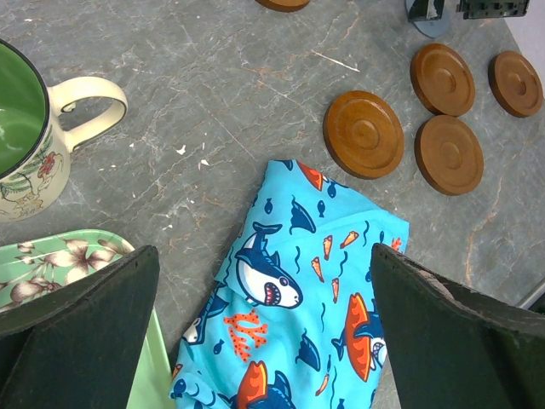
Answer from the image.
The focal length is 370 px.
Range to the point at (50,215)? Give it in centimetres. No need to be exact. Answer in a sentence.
Measured from the camera, the point at (50,215) is 31 cm away.

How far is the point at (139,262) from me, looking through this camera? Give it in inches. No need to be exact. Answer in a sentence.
From where the picture was taken, the point at (139,262) is about 5 in away.

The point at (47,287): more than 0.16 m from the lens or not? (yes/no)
Yes

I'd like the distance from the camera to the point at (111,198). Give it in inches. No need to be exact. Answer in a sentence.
The camera sees the point at (111,198) at a depth of 13 in.

